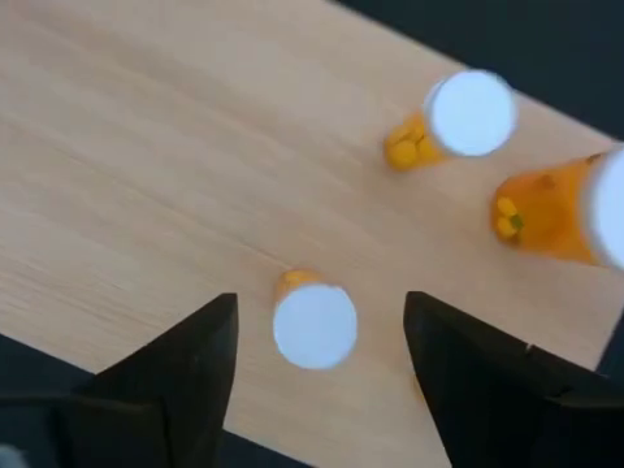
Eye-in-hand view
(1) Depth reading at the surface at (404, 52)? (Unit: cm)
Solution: 19.3 cm
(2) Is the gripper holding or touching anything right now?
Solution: Nothing that can be seen
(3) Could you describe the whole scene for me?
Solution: A light wooden surface is seen from above, with several translucent orange bottles with white caps standing on it. Small yellow-orange items are visible inside some of the bottles. Two black gripper fingers reach in from the bottom of the view, and dark areas lie beyond the edges of the wood.
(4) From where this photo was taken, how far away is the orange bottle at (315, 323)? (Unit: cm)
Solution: 13.0 cm
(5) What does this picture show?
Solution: It shows a gripper's black fingers over a pale wooden surface with orange, white-capped bottles on it.
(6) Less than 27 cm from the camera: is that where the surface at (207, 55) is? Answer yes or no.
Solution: yes
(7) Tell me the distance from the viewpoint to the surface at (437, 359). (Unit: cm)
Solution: 9.0 cm
